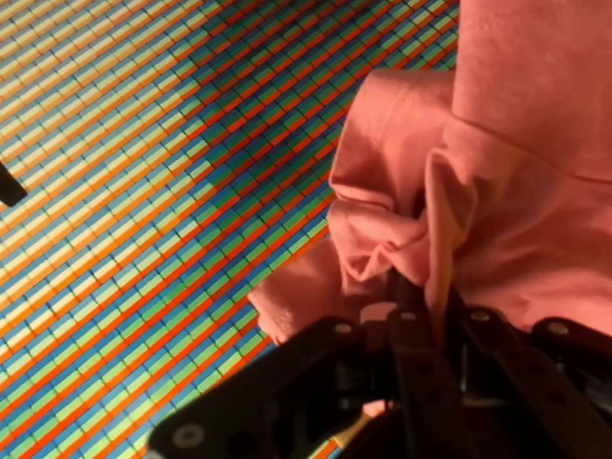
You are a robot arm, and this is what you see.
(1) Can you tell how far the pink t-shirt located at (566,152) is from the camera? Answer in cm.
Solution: Around 16.6 cm.
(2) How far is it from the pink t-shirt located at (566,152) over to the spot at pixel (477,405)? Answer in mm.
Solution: Around 114 mm.
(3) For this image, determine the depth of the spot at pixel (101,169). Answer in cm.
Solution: Around 90.8 cm.
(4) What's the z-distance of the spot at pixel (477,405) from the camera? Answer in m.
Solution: Around 0.095 m.
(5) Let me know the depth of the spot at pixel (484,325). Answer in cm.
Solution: Around 12.1 cm.
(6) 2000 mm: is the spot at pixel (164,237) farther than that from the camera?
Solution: Nope.
